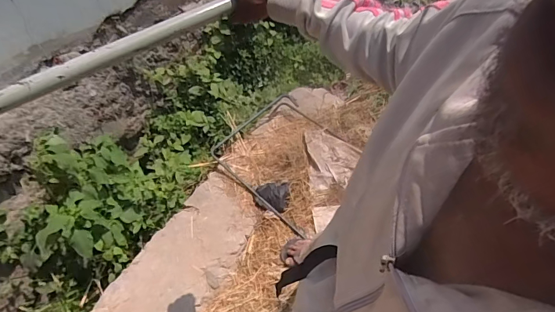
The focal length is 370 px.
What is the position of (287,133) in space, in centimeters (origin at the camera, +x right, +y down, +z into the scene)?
(4.9, -11.6, 186.1)

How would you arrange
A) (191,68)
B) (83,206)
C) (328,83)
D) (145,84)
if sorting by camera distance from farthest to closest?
1. (328,83)
2. (191,68)
3. (145,84)
4. (83,206)

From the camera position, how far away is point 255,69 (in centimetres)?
277.6

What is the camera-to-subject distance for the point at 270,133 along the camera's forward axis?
6.302ft

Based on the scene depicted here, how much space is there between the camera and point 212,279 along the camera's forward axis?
55.77 inches

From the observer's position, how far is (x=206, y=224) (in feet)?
5.156

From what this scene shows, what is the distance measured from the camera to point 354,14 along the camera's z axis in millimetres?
528

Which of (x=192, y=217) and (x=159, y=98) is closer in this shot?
(x=192, y=217)

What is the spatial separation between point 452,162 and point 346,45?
0.367 metres

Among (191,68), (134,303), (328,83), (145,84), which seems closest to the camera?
(134,303)

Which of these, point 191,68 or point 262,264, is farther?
point 191,68

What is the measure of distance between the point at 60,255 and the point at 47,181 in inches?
19.58

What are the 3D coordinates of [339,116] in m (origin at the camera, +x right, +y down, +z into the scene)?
(0.327, -0.207, 1.941)

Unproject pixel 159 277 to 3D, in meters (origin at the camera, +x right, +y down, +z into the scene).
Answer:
(-0.457, 0.470, 1.421)

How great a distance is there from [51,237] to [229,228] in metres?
0.700

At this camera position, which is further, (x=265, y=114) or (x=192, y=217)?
(x=265, y=114)

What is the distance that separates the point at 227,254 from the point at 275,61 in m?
1.773

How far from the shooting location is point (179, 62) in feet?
7.368

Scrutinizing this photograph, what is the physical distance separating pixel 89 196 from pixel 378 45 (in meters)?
1.463

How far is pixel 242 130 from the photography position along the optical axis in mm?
1924

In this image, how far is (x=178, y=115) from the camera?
2.146 metres

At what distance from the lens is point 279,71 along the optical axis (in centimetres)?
281.1

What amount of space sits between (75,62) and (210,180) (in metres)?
1.241
